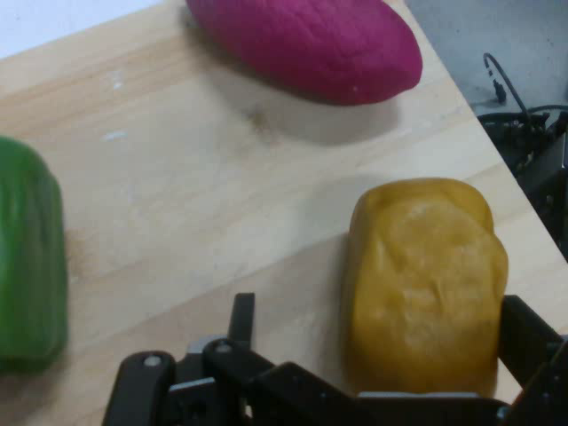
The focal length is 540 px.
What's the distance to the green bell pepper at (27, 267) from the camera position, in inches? about 6.4 inches
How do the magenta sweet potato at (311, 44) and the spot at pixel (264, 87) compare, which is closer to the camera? the magenta sweet potato at (311, 44)
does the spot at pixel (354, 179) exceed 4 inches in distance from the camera yes
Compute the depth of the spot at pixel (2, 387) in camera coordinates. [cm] about 21.0 centimeters
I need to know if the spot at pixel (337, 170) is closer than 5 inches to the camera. no
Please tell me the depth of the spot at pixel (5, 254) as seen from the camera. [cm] about 15.6 centimeters
